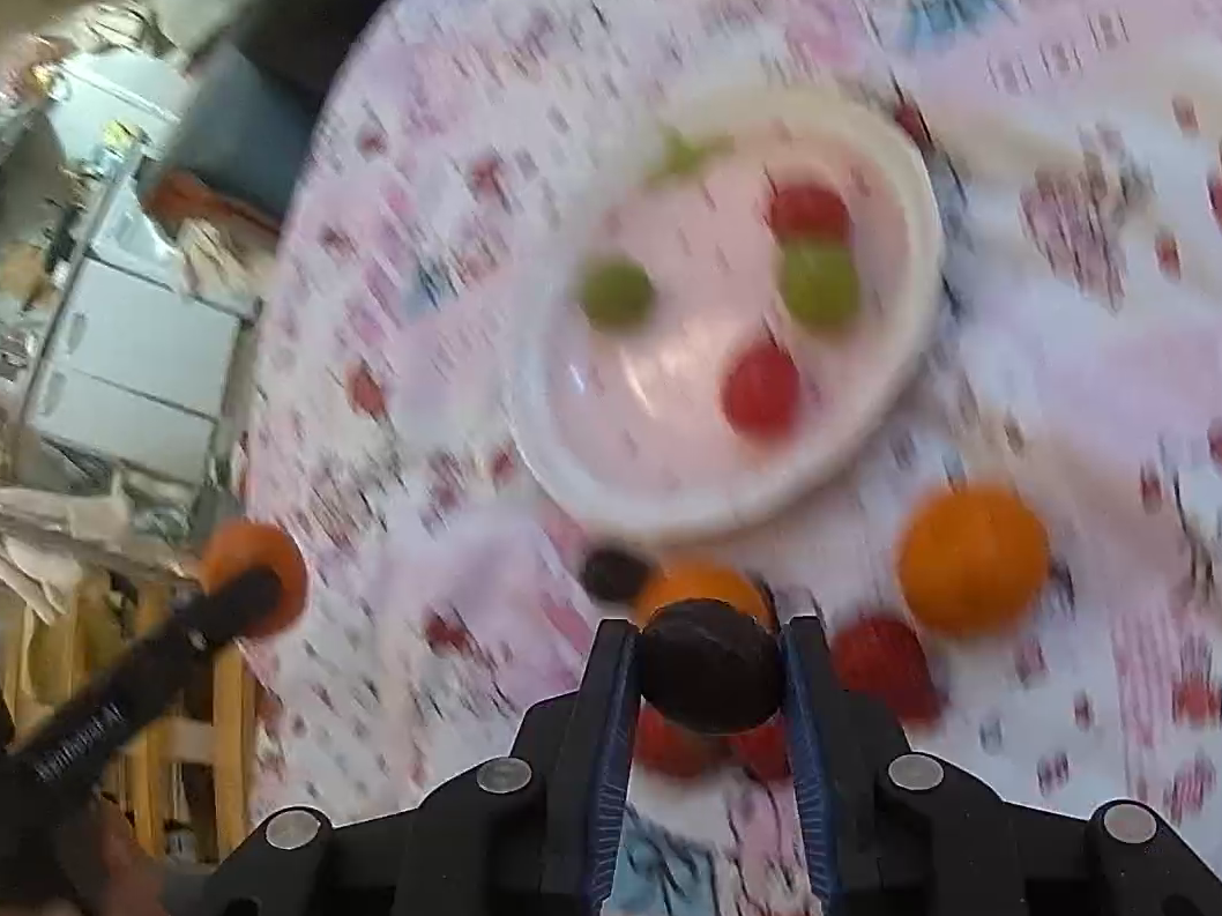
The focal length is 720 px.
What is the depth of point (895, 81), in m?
0.239
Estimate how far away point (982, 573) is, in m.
0.171
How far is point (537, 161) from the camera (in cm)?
38.1
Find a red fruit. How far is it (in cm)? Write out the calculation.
Location: (760, 397)
Edge pixels: (760, 339), (760, 439)
Span in pixels = 439 - 339 = 100 px
Physical span ~ 3.6 cm
Depth = focal length * physical span / span in pixels = 720 * 3.6 / 100 = 25.9 cm
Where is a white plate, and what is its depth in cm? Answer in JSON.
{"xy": [619, 424], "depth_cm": 30.0}
